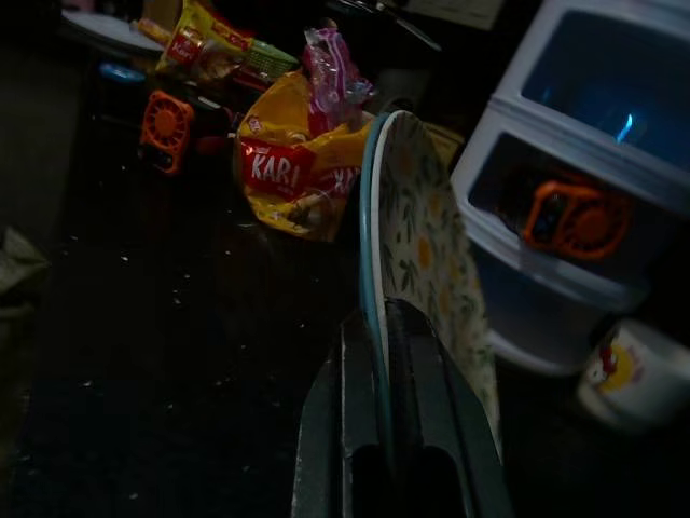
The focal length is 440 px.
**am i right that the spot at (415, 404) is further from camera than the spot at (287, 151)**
No.

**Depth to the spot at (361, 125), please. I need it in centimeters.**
49.4

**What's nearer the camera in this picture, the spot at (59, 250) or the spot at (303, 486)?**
spot at (303, 486)

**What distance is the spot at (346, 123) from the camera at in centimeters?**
47.7

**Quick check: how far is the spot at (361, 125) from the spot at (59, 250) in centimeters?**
32.3

